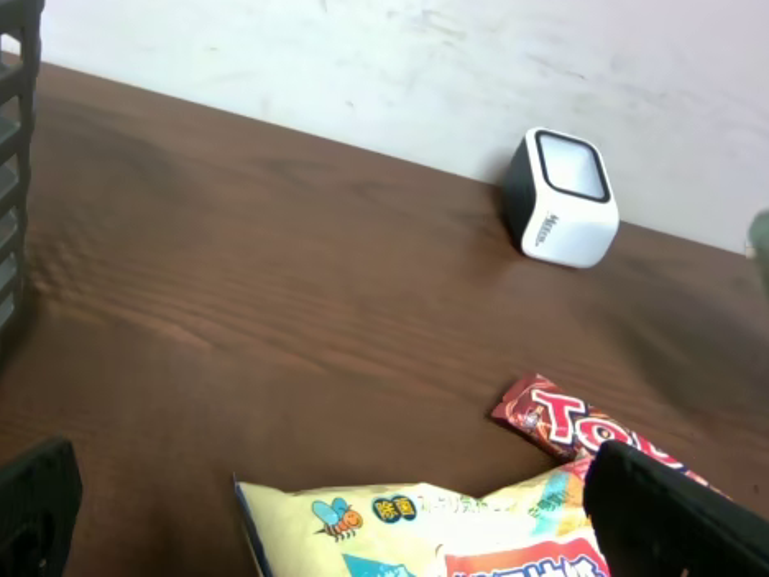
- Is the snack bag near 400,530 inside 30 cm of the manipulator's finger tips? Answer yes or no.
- Yes.
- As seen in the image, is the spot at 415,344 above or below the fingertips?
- Above.
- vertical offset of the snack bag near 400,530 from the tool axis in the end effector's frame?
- Down by 10.1 cm.
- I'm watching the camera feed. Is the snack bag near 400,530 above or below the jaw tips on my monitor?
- Below.
